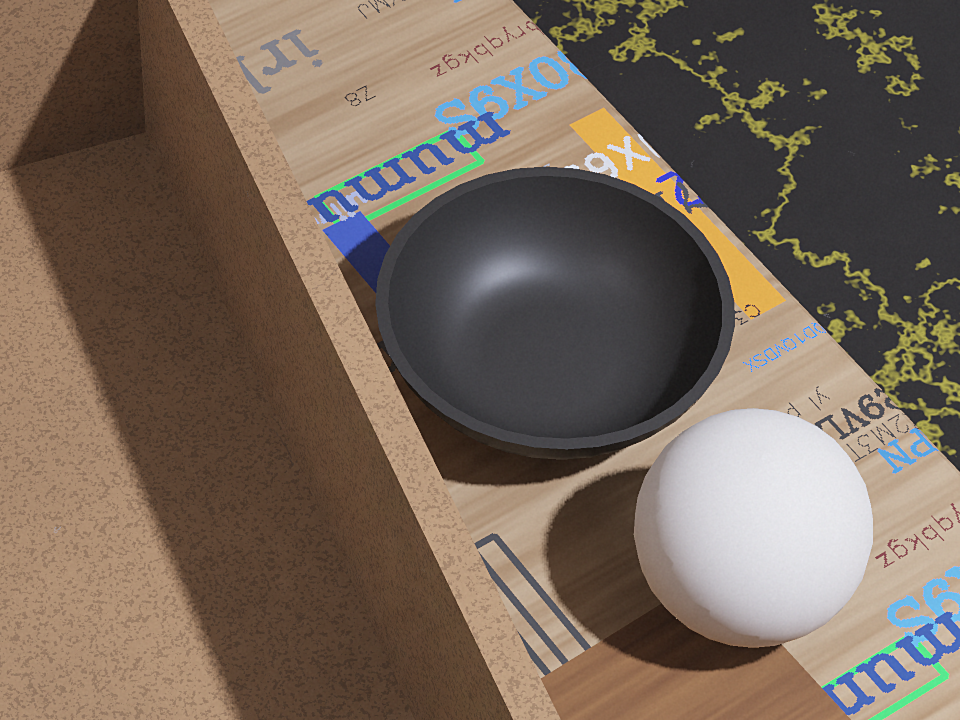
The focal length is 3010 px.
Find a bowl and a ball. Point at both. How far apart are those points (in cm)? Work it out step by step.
Bowl: pixel (555, 311), depth: about 73.3 cm
Ball: pixel (753, 527), depth: about 64.3 cm
Difference across the image: about 6.2 cm
Depth difference = 73.3 - 64.3 = 9.0 cm
Total distance = sqrt(difference across the image^2 + depth difference^2) = sqrt(6.2^2 + 9.0^2) = 10.9 cm
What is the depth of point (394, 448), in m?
0.619
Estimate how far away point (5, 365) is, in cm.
71.6
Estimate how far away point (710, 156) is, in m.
1.899
